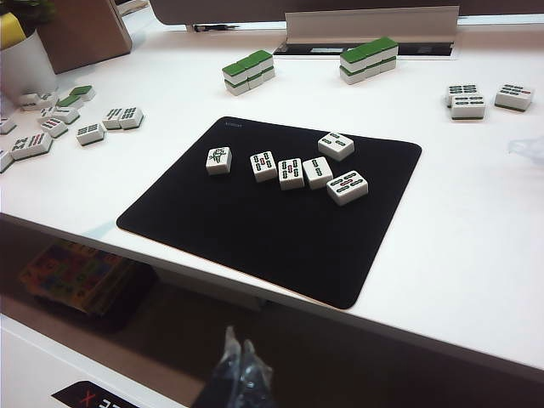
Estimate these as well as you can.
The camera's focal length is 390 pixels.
Which is farther out, the black rectangular mat at column 256, row 230 or the table at column 476, row 246? black rectangular mat
how far away is the surface at column 410, row 191 from the camera in this shot
Report lengths in inches. Leave out the unit. 19.7
How far does the camera sit from the surface at column 352, row 78 (inches)? Leave out the unit. 28.3
Compute the depth of the surface at column 40, row 358 in camera coordinates. Report lengths in inches. Leave out the unit. 16.7
Report the depth value at the surface at column 262, row 345. Report lengths in inches. Leave out the unit. 49.6
